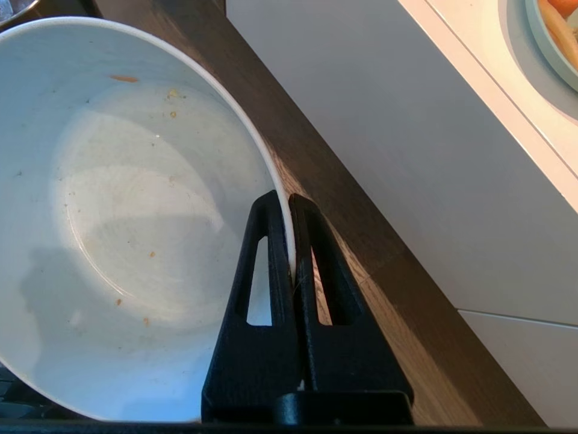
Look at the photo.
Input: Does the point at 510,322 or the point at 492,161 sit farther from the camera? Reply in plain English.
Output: Between the point at 510,322 and the point at 492,161, the one lying at greater depth is the point at 510,322.
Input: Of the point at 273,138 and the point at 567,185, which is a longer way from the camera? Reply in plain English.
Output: Out of the point at 273,138 and the point at 567,185, the one further from the camera is the point at 273,138.
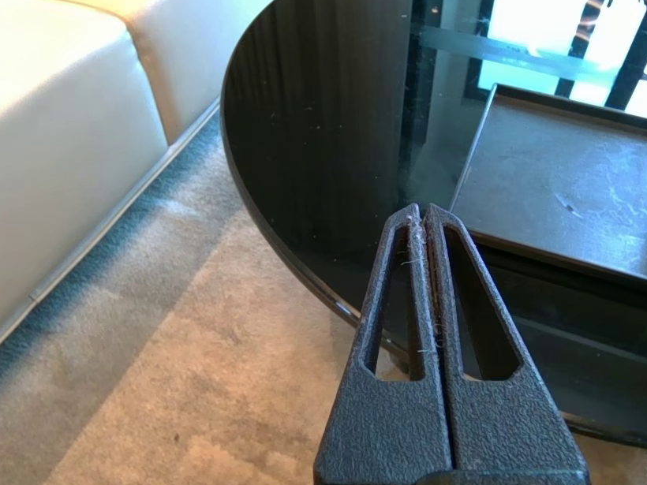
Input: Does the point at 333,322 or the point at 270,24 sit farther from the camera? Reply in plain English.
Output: Between the point at 333,322 and the point at 270,24, the one lying at greater depth is the point at 333,322.
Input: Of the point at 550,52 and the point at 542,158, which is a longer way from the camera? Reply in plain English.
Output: Out of the point at 550,52 and the point at 542,158, the one further from the camera is the point at 550,52.
